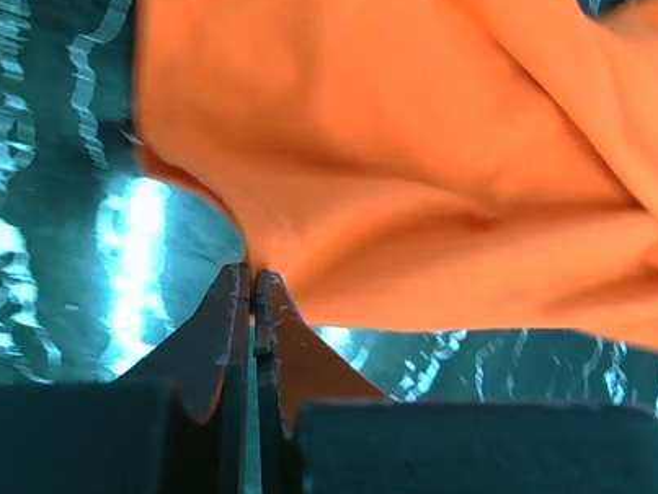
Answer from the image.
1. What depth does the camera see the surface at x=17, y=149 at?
~22 centimetres
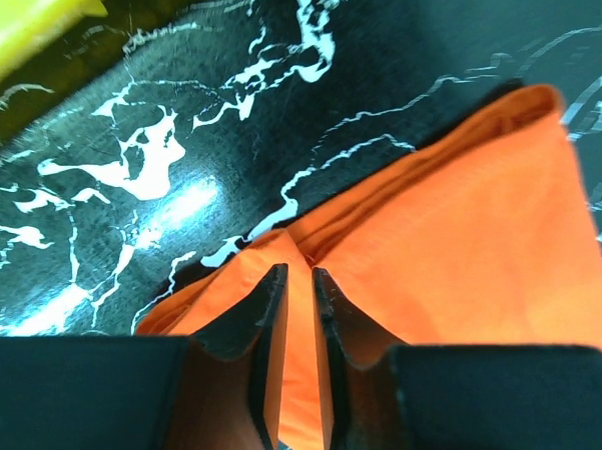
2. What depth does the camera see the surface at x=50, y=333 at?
~19 centimetres
